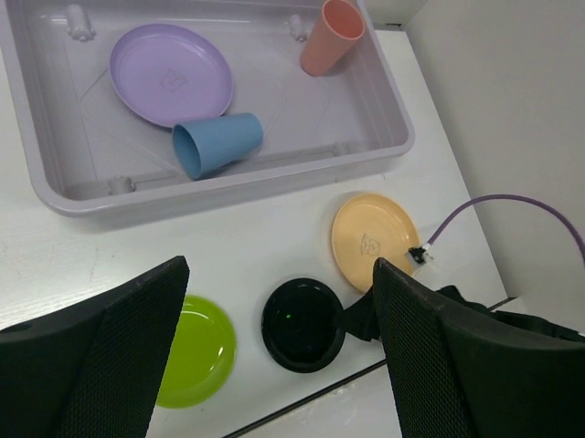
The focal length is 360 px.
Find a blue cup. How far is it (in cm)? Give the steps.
Position in the image: (210, 143)
Edge pixels: (176, 156), (258, 119)
Apparent size = √((258 − 176)² + (156 − 119)²) = 90 px
Physical size ≈ 14.5 cm
Distance from the camera = focal length × physical size ÷ apparent size = 360 × 14.5 ÷ 90 = 58.0 cm
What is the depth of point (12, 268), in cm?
46.1
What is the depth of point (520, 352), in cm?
5.4
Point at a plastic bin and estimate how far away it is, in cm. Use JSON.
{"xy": [335, 127], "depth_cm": 73.2}
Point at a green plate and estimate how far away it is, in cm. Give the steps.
Position in the image: (202, 356)
Edge pixels: (188, 406), (216, 305)
Apparent size = √((216 − 188)² + (406 − 305)²) = 105 px
Physical size ≈ 14.1 cm
Distance from the camera = focal length × physical size ÷ apparent size = 360 × 14.1 ÷ 105 = 48.3 cm
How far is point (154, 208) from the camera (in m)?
0.551
